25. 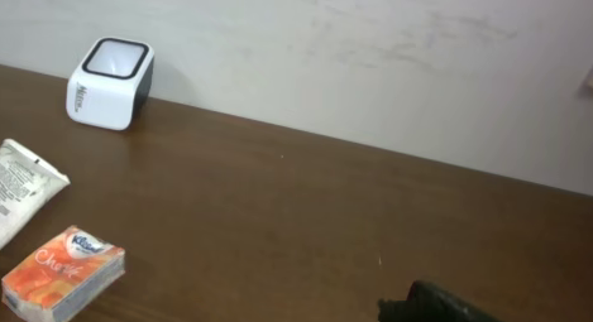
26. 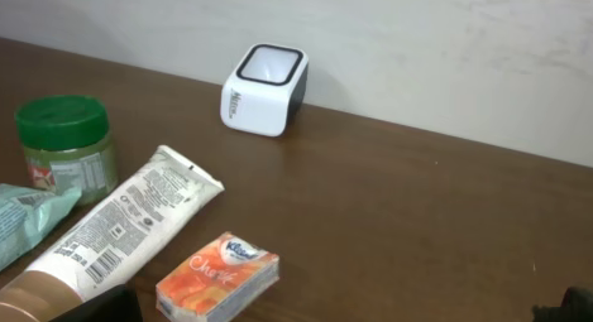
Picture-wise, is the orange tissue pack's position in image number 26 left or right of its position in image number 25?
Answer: Right
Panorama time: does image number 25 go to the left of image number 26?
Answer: No
